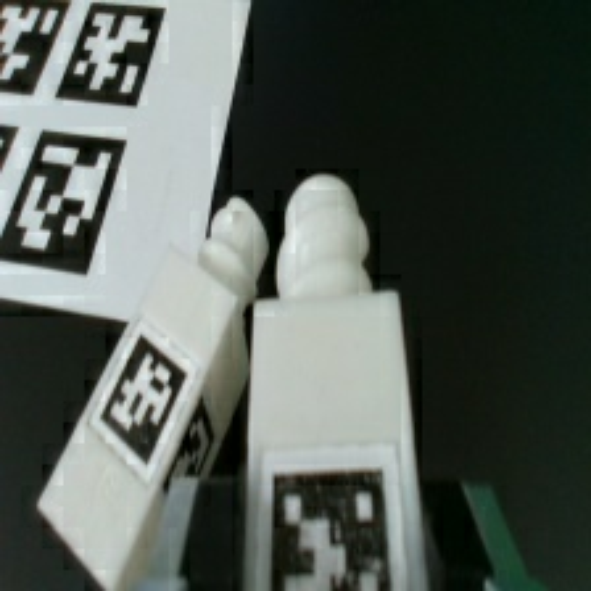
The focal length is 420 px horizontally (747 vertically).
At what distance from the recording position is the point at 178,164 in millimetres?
198

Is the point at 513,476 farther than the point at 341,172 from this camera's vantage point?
No

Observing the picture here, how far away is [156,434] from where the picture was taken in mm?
121

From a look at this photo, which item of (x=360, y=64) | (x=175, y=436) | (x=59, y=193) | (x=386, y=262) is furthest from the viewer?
(x=360, y=64)

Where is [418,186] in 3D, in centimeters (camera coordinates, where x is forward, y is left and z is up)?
(18.6, -5.3, 2.6)

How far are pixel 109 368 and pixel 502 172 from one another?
16.5 cm

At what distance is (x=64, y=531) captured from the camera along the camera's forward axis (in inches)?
4.46

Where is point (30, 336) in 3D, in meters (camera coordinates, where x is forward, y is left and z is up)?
(0.171, 0.110, -0.010)

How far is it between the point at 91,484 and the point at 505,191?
0.171 m

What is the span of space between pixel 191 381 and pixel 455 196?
122mm

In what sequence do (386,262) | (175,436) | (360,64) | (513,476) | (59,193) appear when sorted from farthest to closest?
(360,64)
(59,193)
(386,262)
(513,476)
(175,436)

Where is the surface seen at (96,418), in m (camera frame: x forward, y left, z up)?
(0.123, 0.060, -0.021)

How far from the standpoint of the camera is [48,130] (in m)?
0.209

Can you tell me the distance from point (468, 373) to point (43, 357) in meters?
0.166

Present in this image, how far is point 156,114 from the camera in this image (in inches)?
8.26

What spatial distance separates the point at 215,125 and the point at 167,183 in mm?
29

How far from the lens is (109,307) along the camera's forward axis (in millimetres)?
173

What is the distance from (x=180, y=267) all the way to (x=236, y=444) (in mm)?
41

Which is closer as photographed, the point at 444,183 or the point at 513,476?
the point at 513,476

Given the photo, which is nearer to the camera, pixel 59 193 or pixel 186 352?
pixel 186 352

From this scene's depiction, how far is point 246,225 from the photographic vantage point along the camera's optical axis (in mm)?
151

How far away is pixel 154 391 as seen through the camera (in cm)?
12.5

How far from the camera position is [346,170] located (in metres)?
0.191
